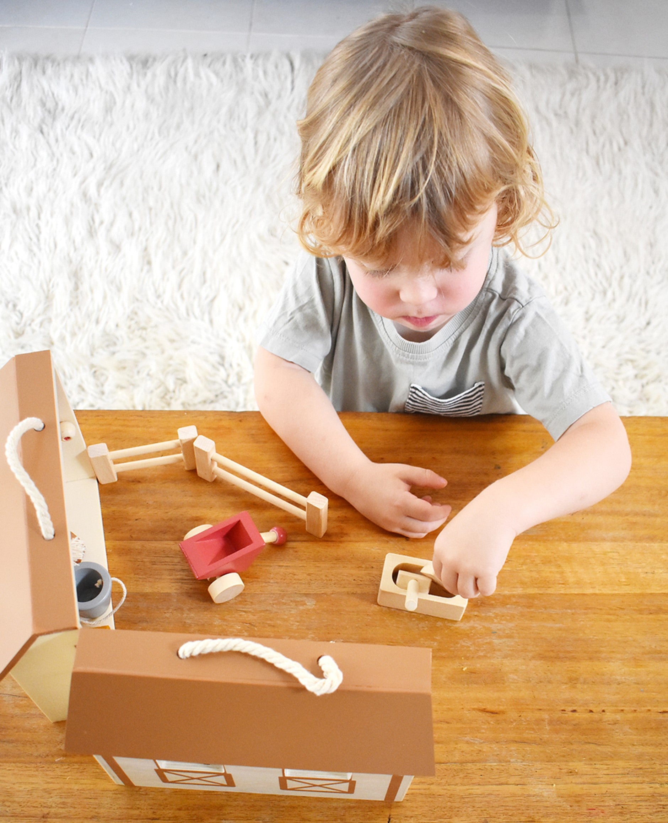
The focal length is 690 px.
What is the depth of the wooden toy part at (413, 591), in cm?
60.3
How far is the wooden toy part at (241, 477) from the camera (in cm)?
65.3
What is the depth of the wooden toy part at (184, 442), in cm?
66.6
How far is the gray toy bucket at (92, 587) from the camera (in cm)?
55.4
